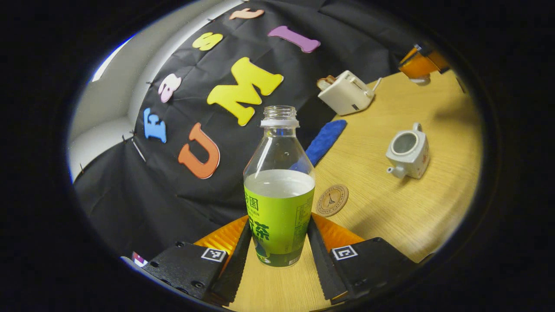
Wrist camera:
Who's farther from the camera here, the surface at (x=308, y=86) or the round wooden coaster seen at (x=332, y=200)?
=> surface at (x=308, y=86)
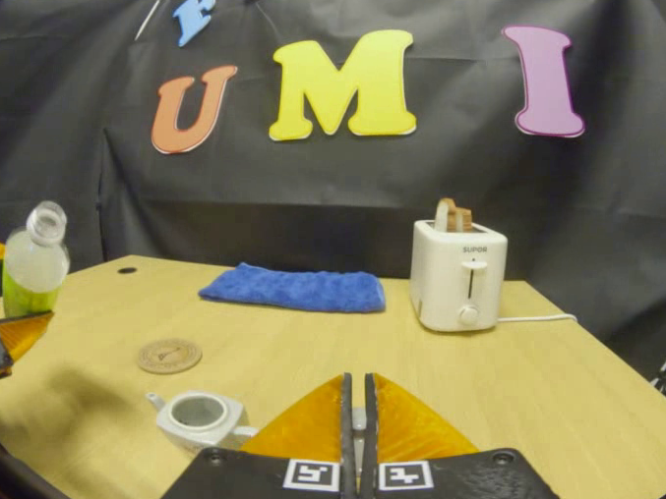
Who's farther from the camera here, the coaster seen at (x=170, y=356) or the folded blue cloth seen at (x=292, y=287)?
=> folded blue cloth
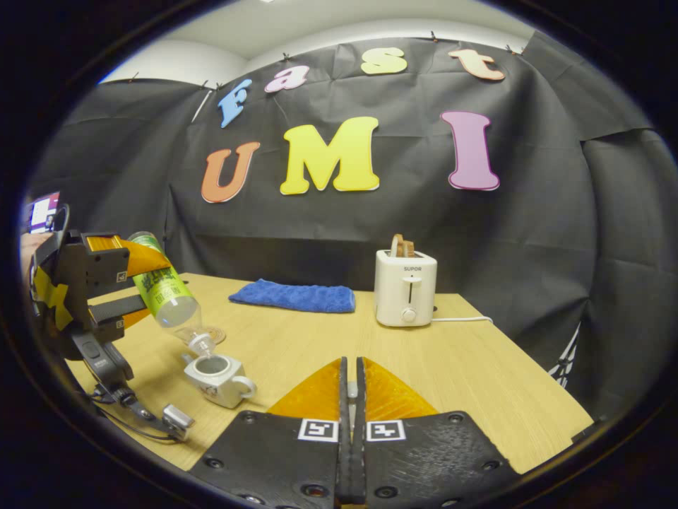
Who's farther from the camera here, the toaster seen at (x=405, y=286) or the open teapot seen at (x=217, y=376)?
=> toaster
